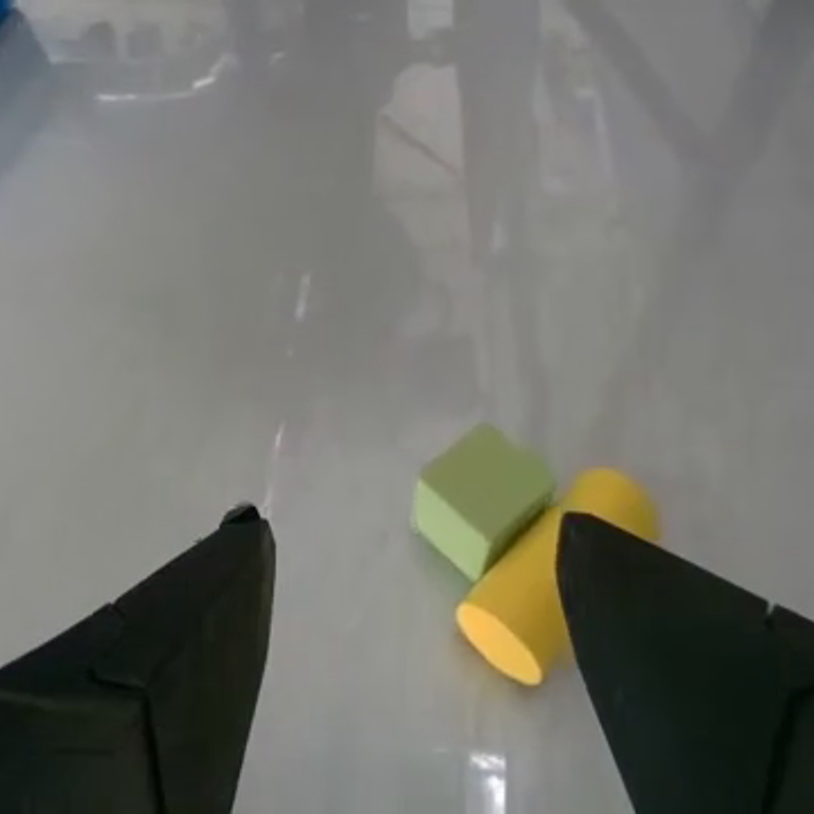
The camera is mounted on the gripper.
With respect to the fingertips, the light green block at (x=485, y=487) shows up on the right side of the frame.
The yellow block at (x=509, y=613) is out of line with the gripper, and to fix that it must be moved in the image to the left.
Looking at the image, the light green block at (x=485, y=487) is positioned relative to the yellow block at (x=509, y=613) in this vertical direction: up.
